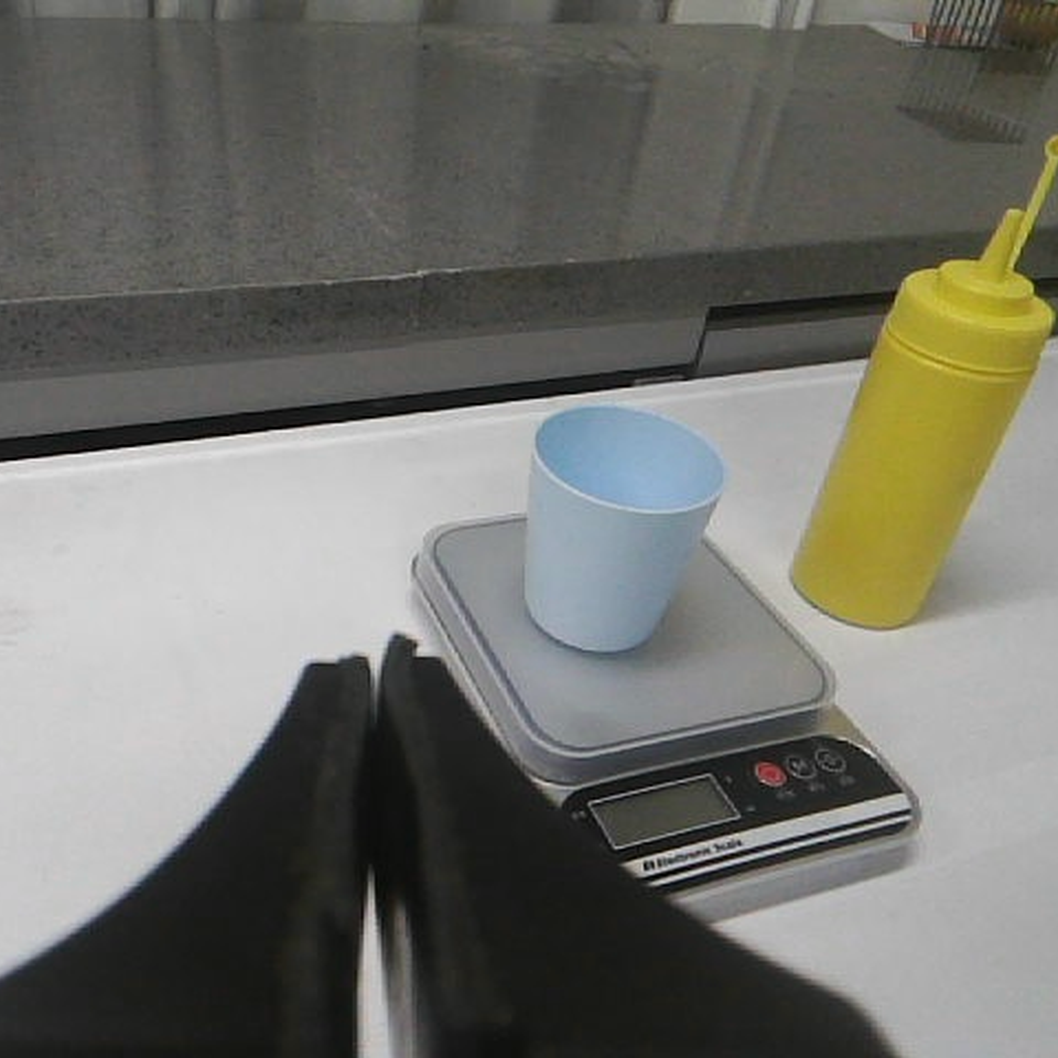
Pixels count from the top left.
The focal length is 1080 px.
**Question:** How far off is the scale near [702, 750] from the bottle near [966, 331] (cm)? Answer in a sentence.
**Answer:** The segment joining the bottle near [966, 331] and the scale near [702, 750] has a length of 19.9 cm.

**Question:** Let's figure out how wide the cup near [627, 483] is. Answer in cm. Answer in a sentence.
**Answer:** A grasp on the cup near [627, 483] requires a jaw opening of about 6.6 cm.

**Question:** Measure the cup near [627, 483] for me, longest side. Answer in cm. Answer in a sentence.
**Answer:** The physical length of the cup near [627, 483] comes to roughly 10.0 cm.

